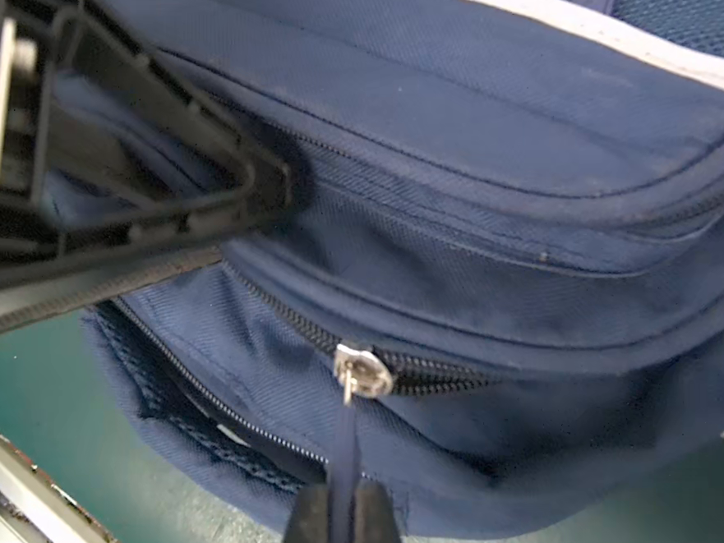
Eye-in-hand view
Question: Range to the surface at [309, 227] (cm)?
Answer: Around 13.8 cm

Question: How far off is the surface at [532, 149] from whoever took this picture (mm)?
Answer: Around 118 mm

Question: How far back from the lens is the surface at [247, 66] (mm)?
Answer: Around 136 mm

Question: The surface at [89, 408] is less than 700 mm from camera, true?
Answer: Yes

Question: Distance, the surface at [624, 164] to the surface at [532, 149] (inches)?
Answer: Around 0.7 in

